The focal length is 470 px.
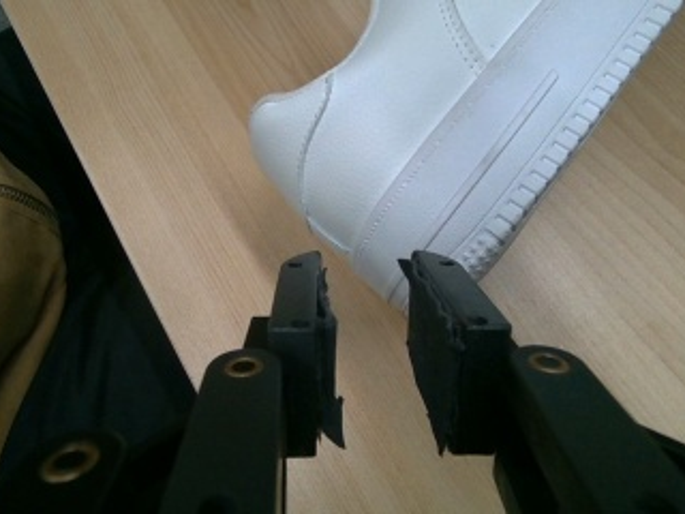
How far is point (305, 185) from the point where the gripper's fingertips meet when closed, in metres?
0.06

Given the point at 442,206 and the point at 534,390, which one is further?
the point at 442,206

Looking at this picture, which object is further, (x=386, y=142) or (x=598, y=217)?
(x=598, y=217)

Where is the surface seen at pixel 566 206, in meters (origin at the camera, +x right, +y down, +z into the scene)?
(0.102, -0.023, 0.215)

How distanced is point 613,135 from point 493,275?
90mm

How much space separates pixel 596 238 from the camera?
21.1cm

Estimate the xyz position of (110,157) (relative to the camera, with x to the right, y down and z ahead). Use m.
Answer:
(-0.121, -0.052, 0.237)

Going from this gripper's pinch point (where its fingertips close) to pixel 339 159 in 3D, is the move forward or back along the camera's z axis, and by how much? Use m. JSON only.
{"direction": "forward", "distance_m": 0.037}

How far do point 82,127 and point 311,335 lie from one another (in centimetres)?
23.1

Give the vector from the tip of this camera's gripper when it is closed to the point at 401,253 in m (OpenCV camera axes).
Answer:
(0.013, -0.007, 0.032)

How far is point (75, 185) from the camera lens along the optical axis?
0.33 metres

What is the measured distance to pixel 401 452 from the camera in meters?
0.19

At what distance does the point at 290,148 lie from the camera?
0.16 metres

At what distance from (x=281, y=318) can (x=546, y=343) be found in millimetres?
159

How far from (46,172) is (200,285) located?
0.21 metres

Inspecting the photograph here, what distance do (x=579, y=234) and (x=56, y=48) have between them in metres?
0.29

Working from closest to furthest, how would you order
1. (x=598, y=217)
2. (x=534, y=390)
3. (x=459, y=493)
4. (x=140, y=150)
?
(x=534, y=390) → (x=459, y=493) → (x=598, y=217) → (x=140, y=150)

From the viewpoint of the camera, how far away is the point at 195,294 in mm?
214

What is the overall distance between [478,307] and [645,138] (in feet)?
0.65

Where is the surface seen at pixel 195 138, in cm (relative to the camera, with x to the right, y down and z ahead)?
(-7.5, -6.1, 23.6)

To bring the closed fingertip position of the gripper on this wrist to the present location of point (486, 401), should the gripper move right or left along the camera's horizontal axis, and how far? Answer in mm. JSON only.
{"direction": "right", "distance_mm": 18}

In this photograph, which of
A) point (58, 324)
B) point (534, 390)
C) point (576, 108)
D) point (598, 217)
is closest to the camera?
point (534, 390)

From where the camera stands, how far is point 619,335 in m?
0.20

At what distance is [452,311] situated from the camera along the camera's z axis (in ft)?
0.26

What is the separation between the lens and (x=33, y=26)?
264mm

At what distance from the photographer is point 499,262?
21.0 centimetres
